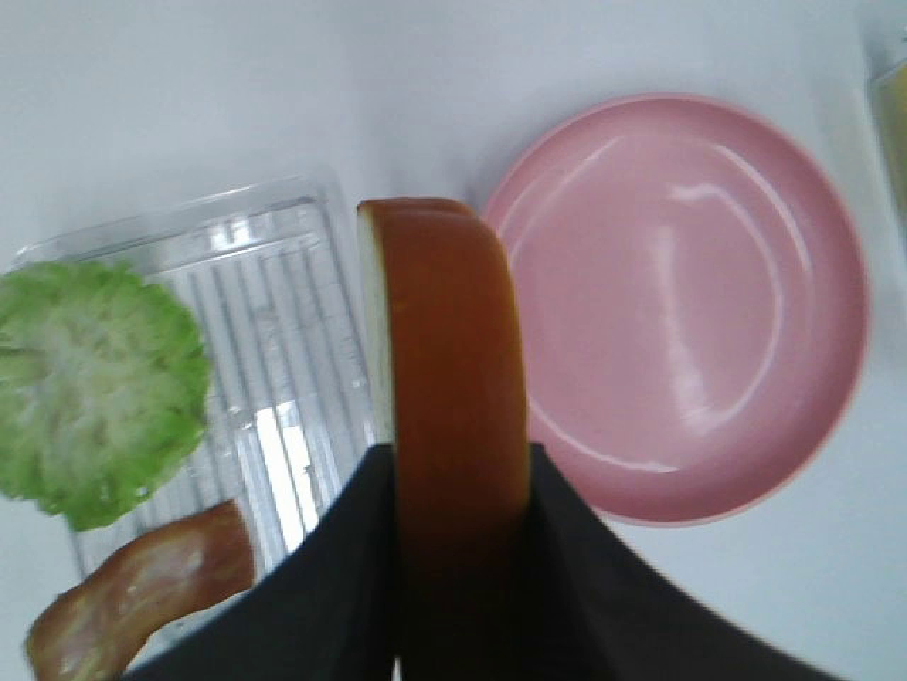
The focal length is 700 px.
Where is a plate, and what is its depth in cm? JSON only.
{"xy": [682, 247], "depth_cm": 37.2}
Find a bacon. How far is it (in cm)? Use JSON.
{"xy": [180, 568], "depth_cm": 33.4}
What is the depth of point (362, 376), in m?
0.354
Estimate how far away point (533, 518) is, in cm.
9.4
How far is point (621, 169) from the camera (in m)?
0.366
